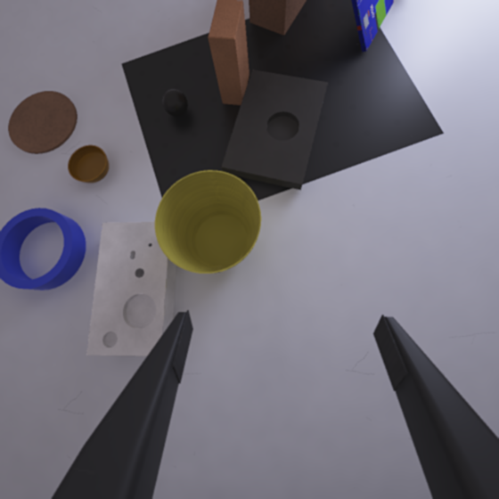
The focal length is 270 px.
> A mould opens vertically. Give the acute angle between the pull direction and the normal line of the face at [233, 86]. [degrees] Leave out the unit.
90
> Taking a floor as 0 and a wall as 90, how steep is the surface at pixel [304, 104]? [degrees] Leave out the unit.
0
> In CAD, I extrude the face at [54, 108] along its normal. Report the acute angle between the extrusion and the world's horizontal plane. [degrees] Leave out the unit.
90
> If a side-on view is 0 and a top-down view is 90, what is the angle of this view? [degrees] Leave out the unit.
77
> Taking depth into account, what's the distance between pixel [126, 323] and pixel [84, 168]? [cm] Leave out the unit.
22
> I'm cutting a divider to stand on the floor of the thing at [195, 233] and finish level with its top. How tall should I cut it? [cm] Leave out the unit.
7
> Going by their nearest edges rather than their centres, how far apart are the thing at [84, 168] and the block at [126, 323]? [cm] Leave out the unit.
7
